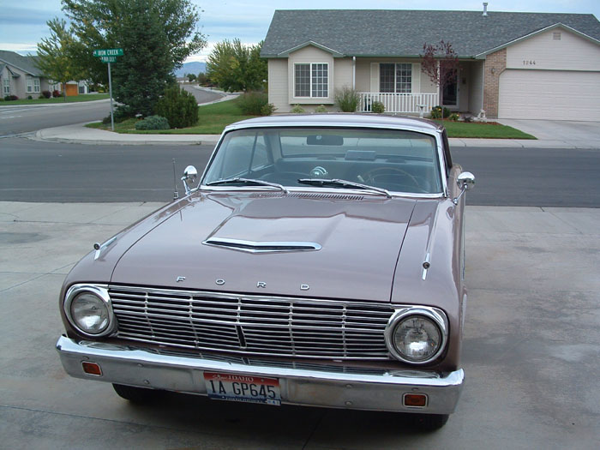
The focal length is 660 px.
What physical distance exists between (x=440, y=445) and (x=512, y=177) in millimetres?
11136

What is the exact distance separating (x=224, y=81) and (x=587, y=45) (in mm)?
22581

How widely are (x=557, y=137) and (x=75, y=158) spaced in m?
15.8

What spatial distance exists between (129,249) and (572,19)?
33.4 m

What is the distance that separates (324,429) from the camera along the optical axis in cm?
386

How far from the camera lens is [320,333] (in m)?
3.21

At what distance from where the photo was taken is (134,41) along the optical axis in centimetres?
2750

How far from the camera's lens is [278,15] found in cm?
3281

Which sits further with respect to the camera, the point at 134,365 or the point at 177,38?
the point at 177,38

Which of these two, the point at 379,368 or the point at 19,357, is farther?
the point at 19,357

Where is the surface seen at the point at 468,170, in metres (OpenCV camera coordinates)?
(3.83, -1.25, 14.96)

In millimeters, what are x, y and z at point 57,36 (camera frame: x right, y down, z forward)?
(-24836, -19342, 67562)

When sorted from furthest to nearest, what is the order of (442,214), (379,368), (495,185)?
(495,185), (442,214), (379,368)

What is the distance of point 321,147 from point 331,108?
83.3ft

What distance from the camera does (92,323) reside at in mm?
3506

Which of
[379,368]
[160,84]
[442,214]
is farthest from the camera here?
[160,84]

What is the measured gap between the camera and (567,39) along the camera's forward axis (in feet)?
94.2

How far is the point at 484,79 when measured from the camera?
29.0 meters

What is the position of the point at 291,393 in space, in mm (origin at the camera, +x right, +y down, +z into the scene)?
(-44, 820, 3215)

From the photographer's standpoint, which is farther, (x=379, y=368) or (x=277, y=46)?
(x=277, y=46)

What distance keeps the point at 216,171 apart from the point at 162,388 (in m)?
2.06

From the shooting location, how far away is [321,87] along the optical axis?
3005 cm

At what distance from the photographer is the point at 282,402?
128 inches
